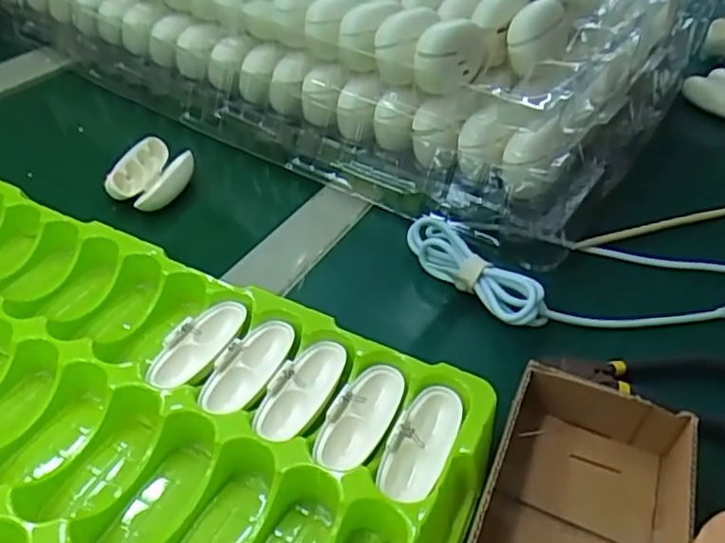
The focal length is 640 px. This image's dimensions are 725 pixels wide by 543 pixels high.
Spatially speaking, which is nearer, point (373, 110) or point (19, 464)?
point (19, 464)

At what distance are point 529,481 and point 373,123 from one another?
260 mm

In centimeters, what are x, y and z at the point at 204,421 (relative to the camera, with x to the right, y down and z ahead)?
(-7.2, 6.8, 29.2)

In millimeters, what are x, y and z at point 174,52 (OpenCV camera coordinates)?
(-153, -178, 519)

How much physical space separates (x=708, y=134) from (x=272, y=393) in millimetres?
539

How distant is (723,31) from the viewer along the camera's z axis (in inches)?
28.84

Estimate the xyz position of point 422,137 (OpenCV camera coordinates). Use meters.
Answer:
(0.040, -0.089, 0.421)

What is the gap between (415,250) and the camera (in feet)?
1.37

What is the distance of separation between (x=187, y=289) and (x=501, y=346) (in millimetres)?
191

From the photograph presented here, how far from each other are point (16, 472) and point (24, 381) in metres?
0.05

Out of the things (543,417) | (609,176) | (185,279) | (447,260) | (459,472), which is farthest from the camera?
(609,176)

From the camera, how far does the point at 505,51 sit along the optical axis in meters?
0.45

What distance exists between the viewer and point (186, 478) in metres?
0.29

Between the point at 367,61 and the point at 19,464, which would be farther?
the point at 367,61

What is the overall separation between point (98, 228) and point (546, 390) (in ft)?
0.89

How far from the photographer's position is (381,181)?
1.421 feet

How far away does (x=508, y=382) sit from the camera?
15.39 inches

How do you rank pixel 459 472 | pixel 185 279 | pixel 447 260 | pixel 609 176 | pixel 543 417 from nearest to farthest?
pixel 459 472 → pixel 543 417 → pixel 185 279 → pixel 447 260 → pixel 609 176

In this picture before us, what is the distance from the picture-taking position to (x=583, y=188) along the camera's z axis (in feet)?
1.49

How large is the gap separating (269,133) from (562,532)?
1.098 ft

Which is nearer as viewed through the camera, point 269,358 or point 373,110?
point 269,358

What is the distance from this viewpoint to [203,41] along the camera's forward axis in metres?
0.50

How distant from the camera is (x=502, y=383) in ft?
1.29
